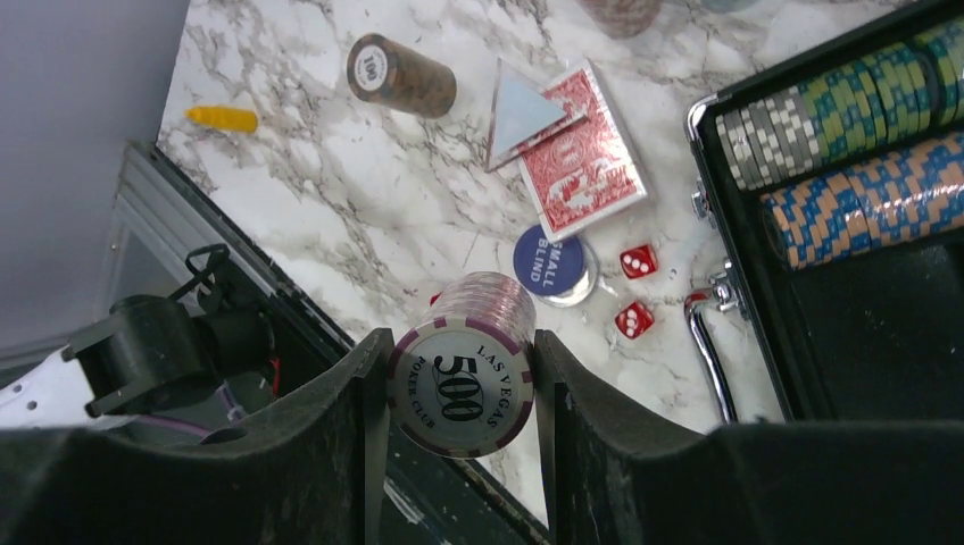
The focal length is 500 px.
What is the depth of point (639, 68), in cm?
28.6
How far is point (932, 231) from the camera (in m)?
0.20
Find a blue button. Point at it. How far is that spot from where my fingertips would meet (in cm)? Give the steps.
Where the fingertips would meet: at (467, 338), depth ≈ 14.9 cm
Blue button: at (550, 263), depth ≈ 31.8 cm
Forward = object depth - fingertip depth = 31.8 - 14.9 = 16.9 cm
Right of the fingertips ≈ 4.8 cm
Down from the fingertips ≈ -2.6 cm
Distance = √(forward² + right² + down²) = √(16.9² + 4.8² + (-2.6)²) = 17.8 cm
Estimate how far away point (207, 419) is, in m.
0.56
